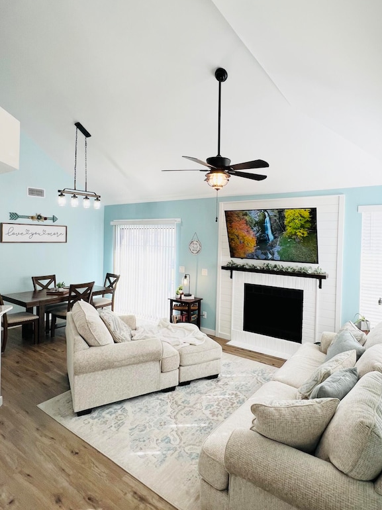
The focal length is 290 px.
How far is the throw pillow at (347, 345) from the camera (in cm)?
286.1
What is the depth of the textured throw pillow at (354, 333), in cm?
320.9
